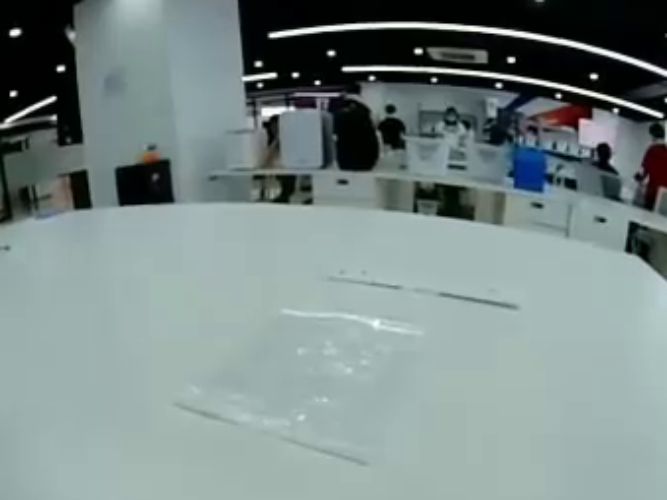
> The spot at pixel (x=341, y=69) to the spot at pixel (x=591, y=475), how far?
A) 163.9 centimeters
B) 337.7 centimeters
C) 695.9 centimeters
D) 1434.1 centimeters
C)
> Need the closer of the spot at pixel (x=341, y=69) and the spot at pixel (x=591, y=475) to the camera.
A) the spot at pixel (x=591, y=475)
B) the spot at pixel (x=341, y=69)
A)
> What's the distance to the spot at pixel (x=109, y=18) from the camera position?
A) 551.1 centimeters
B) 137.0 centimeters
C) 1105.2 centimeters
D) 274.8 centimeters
D)
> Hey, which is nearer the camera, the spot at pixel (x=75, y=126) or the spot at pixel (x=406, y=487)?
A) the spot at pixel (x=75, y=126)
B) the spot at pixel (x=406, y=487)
B)
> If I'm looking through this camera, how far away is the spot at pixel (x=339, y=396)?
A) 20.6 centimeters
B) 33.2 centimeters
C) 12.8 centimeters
B)
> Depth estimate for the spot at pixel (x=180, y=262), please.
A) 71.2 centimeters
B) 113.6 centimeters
A)
